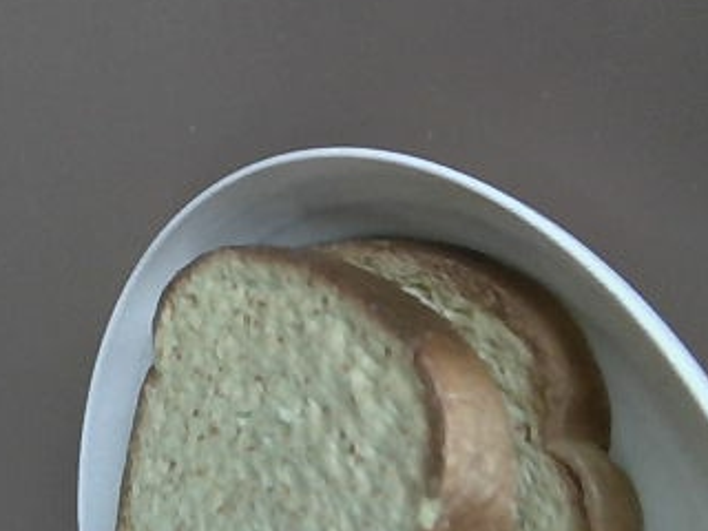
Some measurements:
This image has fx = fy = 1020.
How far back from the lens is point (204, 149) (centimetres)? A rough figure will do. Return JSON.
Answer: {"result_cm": 29}
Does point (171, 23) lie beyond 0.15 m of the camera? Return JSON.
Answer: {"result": true}
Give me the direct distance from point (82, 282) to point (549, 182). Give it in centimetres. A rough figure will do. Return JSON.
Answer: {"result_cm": 18}
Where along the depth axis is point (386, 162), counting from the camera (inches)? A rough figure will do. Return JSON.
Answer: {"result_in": 8}
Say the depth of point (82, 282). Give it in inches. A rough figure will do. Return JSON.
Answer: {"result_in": 13}
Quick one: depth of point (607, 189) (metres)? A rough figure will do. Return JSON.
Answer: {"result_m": 0.21}
